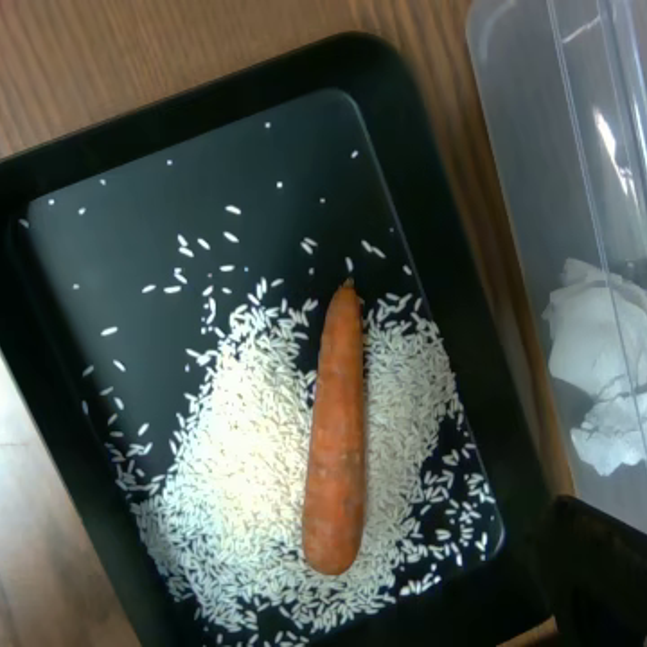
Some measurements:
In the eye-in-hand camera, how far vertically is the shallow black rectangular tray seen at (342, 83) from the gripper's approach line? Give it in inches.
2.2 inches up
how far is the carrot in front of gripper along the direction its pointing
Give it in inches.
5.3 inches
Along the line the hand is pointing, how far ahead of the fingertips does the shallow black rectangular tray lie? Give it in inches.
8.2 inches
